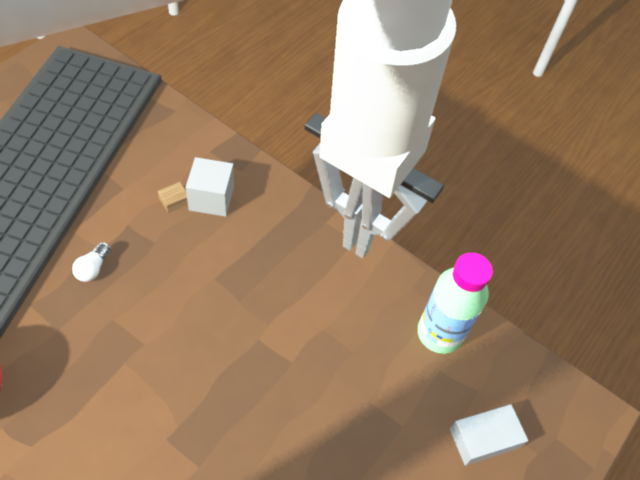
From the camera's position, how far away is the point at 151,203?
71.7 cm

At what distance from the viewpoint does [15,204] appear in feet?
2.242

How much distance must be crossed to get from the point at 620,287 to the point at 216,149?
1232mm

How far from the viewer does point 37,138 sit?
2.395ft

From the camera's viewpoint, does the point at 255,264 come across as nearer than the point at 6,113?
Yes

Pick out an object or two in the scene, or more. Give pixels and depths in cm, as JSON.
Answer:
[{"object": "bottle", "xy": [455, 304], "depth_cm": 57.8}]

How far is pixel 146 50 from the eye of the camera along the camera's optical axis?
1952 millimetres

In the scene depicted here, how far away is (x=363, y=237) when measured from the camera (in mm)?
491

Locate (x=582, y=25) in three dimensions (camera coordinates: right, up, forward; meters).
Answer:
(0.820, 0.670, 2.159)

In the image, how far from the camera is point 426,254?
165.5cm

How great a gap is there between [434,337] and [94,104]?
17.64 inches

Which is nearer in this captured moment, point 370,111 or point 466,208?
point 370,111

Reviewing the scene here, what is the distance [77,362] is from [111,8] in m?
0.503

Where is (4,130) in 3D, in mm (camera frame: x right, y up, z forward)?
(-335, 116, 734)

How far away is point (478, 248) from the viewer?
5.500 ft

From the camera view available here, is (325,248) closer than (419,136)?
No

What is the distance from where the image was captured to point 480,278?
21.95 inches

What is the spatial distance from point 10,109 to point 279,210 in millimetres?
316
